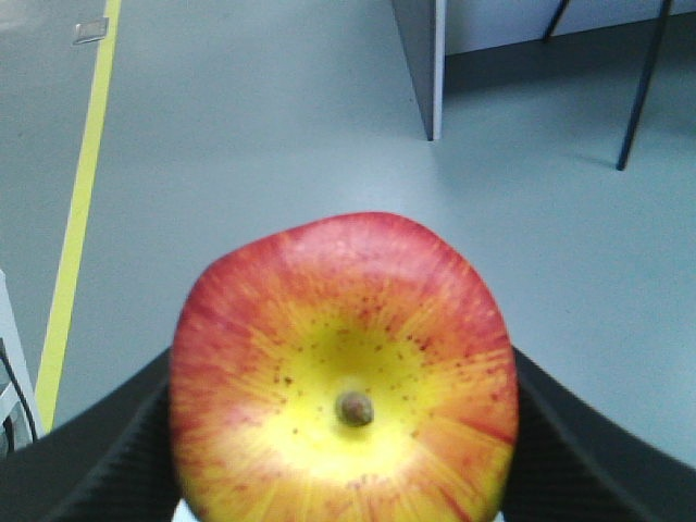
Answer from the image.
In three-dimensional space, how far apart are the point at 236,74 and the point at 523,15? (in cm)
Roughly 89 centimeters in a straight line.
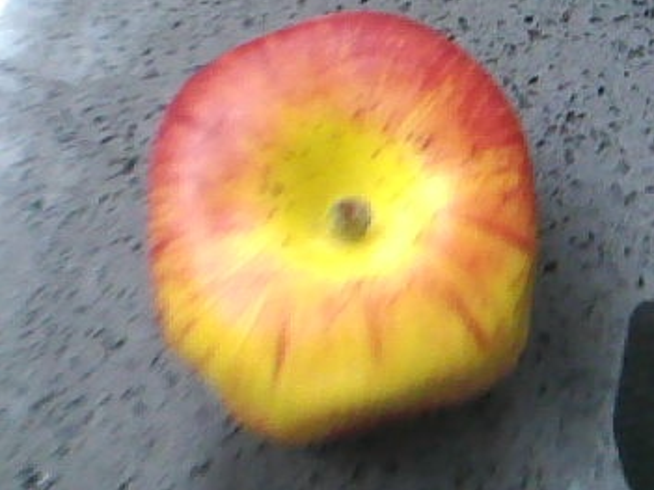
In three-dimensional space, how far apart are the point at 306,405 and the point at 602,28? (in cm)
Roughly 13 centimeters in a straight line.
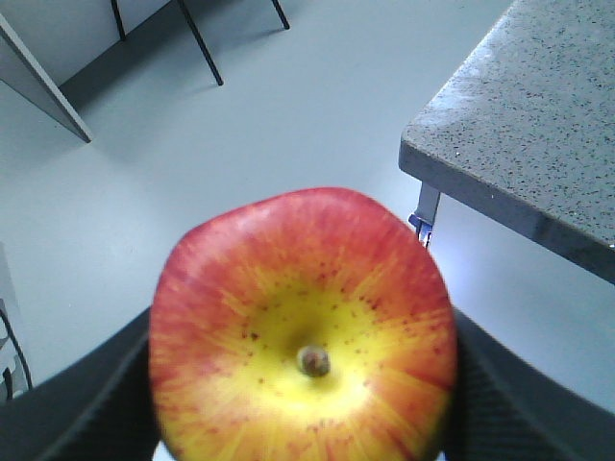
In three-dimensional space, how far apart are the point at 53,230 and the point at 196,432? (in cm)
Roughly 153 centimeters in a straight line.
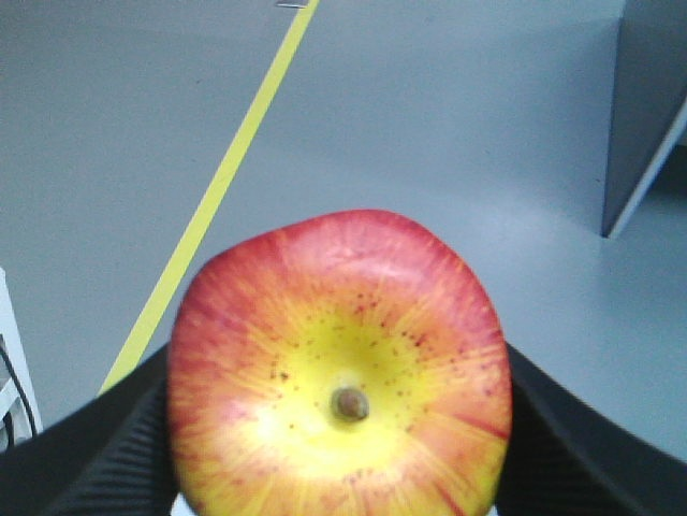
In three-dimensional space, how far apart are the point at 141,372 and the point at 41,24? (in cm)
Roughly 241 centimeters in a straight line.
